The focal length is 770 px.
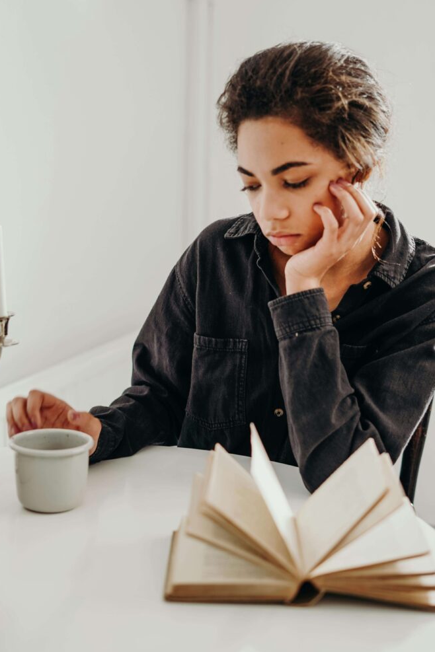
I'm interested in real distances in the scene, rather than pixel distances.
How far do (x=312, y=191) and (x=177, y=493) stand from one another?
474 millimetres

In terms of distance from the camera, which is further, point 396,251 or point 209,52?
point 209,52

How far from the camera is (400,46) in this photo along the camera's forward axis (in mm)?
2218

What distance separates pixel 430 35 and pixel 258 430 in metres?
1.43

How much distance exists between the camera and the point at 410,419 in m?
1.14

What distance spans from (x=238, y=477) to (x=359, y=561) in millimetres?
154

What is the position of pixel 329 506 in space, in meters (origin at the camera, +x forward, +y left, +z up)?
(0.80, -0.12, -0.19)

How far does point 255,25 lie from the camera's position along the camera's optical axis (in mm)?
2448

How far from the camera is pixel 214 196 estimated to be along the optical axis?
8.55ft

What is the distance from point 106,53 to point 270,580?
165 cm

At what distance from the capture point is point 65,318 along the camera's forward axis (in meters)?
1.98

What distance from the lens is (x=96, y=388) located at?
2.05m

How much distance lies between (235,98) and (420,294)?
0.42 metres

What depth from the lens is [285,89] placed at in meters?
1.10

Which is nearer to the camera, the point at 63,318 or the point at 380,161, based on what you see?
the point at 380,161

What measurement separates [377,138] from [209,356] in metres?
0.45

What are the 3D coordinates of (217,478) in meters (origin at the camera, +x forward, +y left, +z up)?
(0.76, 0.00, -0.15)

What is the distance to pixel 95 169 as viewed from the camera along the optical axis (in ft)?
6.75

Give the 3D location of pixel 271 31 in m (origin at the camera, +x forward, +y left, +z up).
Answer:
(2.42, -0.17, 0.93)

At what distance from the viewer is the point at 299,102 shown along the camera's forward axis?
1097 millimetres

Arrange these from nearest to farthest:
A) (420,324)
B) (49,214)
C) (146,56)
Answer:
1. (420,324)
2. (49,214)
3. (146,56)

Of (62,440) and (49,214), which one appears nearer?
(62,440)

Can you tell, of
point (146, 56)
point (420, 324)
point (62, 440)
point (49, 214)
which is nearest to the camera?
point (62, 440)
